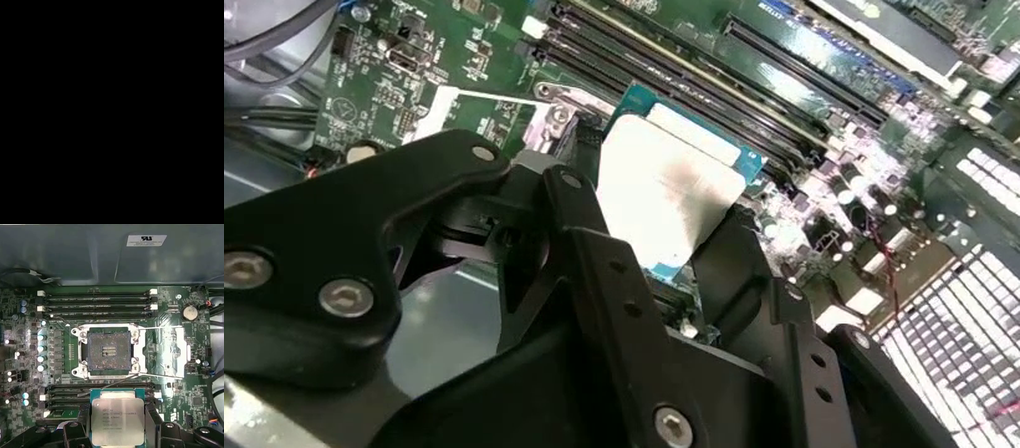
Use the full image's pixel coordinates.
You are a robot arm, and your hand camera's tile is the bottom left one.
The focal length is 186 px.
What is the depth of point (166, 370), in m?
0.256
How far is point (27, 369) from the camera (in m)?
0.252
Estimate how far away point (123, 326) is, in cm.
25.5
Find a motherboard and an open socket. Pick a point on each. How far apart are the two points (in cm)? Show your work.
Motherboard: at (196, 387), depth ≈ 25.6 cm
Open socket: at (107, 351), depth ≈ 25.2 cm
Gap in the image plane ≈ 13.4 cm
Depth gap = 25.6 - 25.2 = 0.4 cm
Straight-line distance = √(gap in the image plane² + depth gap²) = √(13.4² + 0.4²) = 13.4 cm
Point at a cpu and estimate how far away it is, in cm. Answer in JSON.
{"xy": [117, 422], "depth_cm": 14.8}
